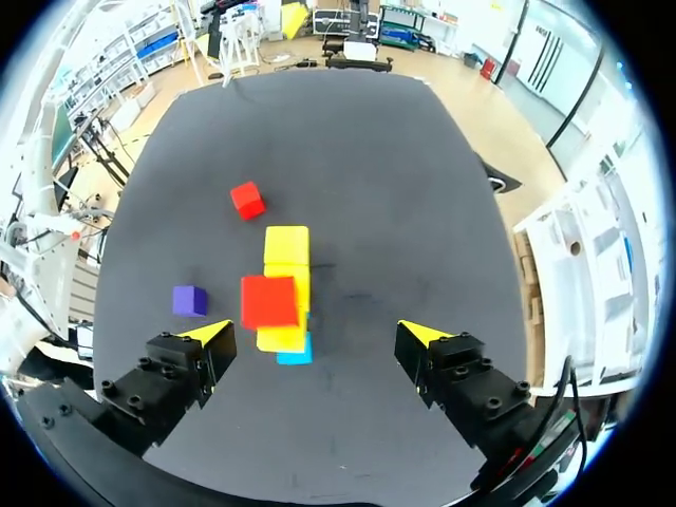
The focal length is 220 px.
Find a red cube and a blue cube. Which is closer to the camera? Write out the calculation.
Red cube: pixel (247, 200), depth ≈ 24.6 cm
Blue cube: pixel (285, 358), depth ≈ 19.1 cm
Depths: 19.1 < 24.6
Closer to the camera: blue cube
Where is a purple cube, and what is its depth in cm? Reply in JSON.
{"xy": [188, 296], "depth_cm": 20.1}
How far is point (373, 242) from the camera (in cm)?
26.0
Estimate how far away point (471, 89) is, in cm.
203.1
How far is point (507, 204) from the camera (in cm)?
126.8
